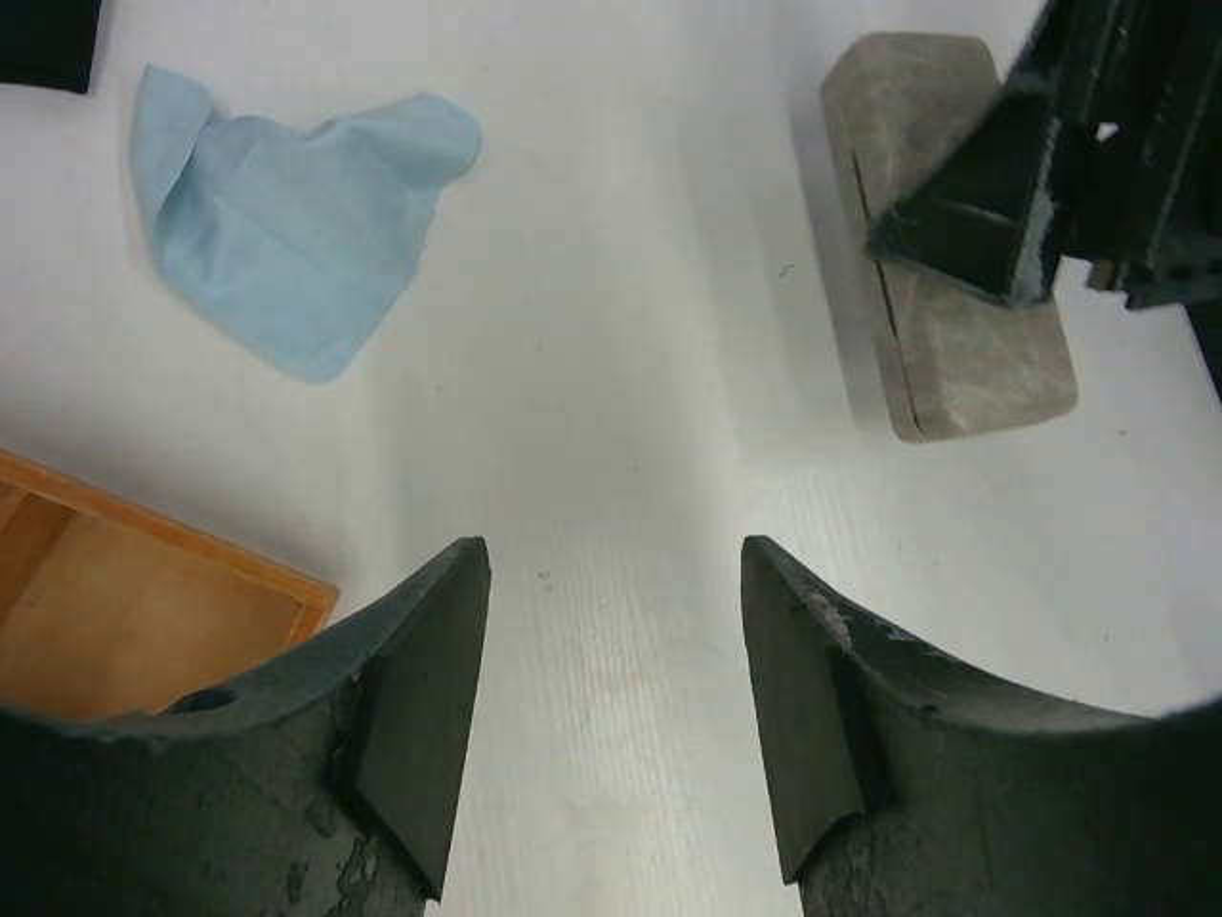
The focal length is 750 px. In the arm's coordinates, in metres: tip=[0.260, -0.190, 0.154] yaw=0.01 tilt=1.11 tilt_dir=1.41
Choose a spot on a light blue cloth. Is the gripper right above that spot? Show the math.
Light blue cloth: at (287, 234)
Going straight down, the gripper lands at: (495, 579)
Error right in the picture ≈ -0.081 m
Error up in the picture ≈ 0.121 m
Picture right, in the arm's axes = (cos(yaw), sin(yaw)) = (cos(0.01), sin(0.01)) = (1.000, 0.010)
Picture up, in the arm's axes = (-sin(yaw), cos(yaw)) = (-0.010, 1.000)
Move = error right × picture right + error up × picture up = -0.081 × (1.000, 0.010) + 0.121 × (-0.010, 1.000) = (-0.082, 0.120) m
Target = tip + move = (0.260, -0.190) + (-0.082, 0.120) = (0.178, -0.070) m
Distance to move = √((-0.082)² + 0.120²) = 0.145 m
Lined up (within 0.02 m)? 0.145 ≥ 0.02, so no
